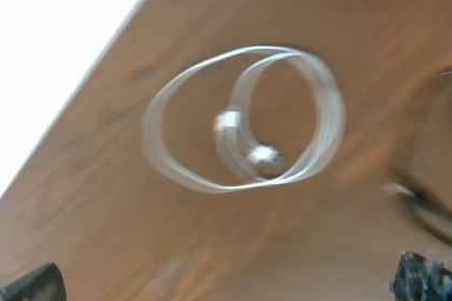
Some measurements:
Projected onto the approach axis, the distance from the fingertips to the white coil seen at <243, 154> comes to 11.4in.
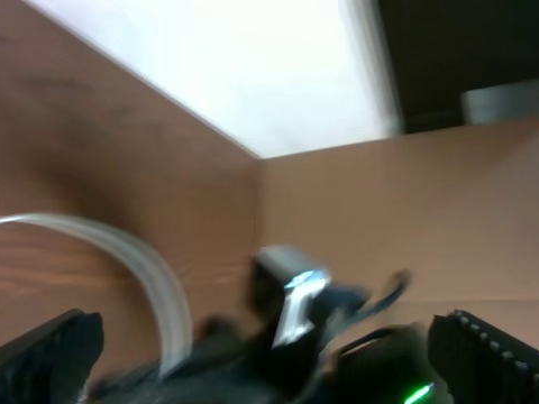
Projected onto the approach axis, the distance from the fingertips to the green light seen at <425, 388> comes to 2.9in.
